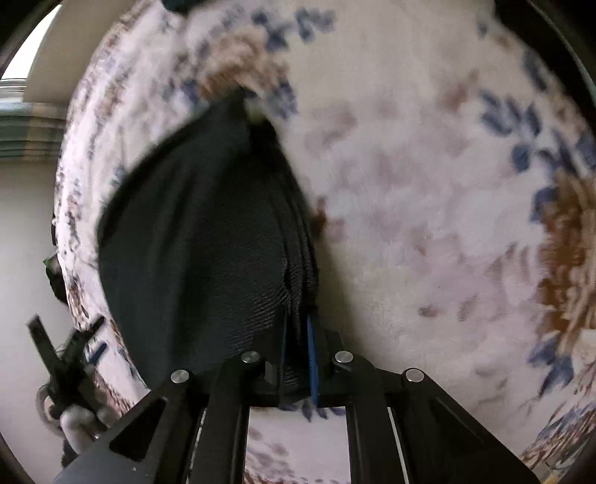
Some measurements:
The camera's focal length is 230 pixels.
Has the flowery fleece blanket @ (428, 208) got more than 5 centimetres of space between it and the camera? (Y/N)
Y
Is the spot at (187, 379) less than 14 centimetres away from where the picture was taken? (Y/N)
Y
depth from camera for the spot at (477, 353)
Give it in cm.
around 11.5 centimetres
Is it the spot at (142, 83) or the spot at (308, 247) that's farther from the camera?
the spot at (142, 83)
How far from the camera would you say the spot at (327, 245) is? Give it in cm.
around 15.6 centimetres
